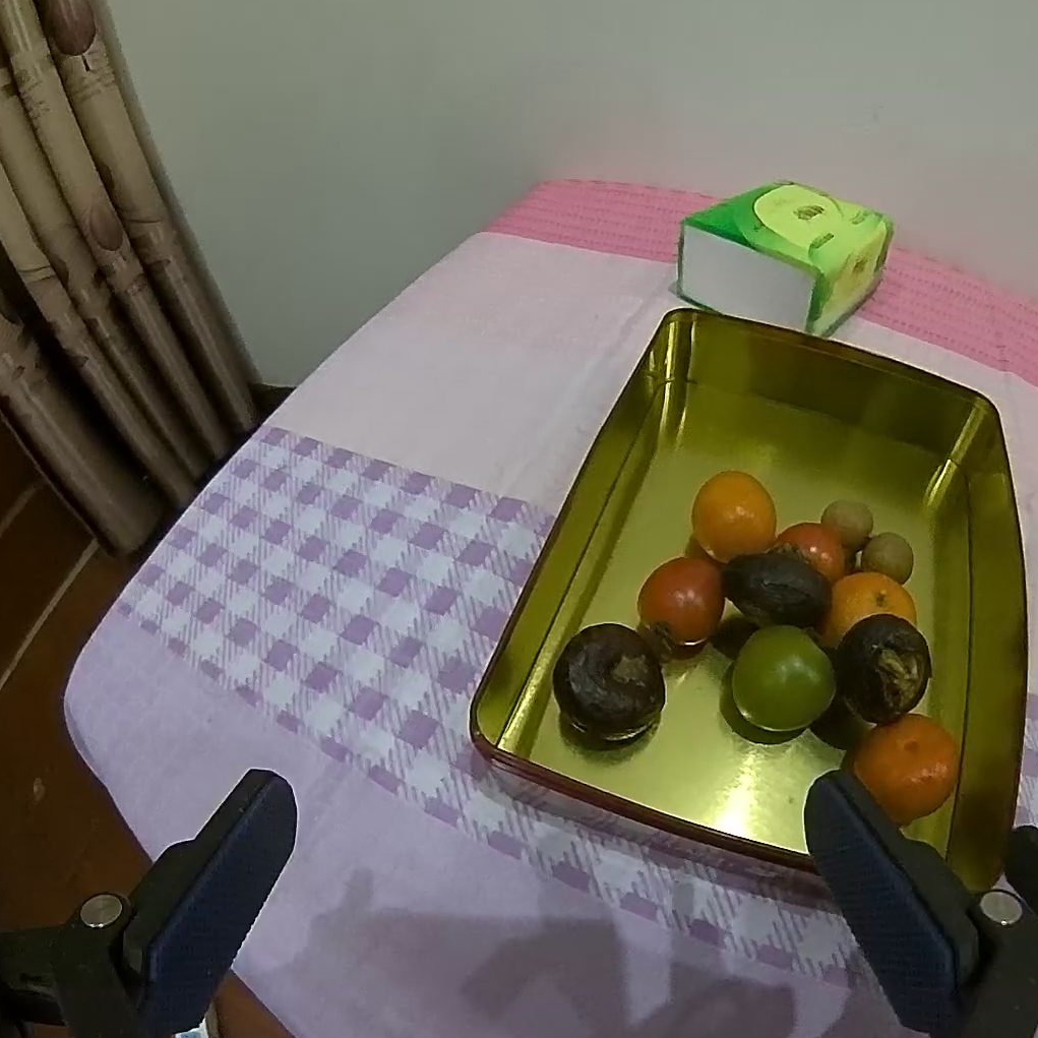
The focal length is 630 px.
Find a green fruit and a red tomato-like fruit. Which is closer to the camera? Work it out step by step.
Green fruit: pixel (783, 683), depth ≈ 20.2 cm
Red tomato-like fruit: pixel (681, 600), depth ≈ 22.2 cm
Depths: 20.2 < 22.2
Closer: green fruit
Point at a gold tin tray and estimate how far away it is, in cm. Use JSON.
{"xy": [816, 417], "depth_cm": 30.5}
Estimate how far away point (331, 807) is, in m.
0.216
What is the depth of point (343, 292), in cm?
78.4
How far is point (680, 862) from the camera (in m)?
0.200
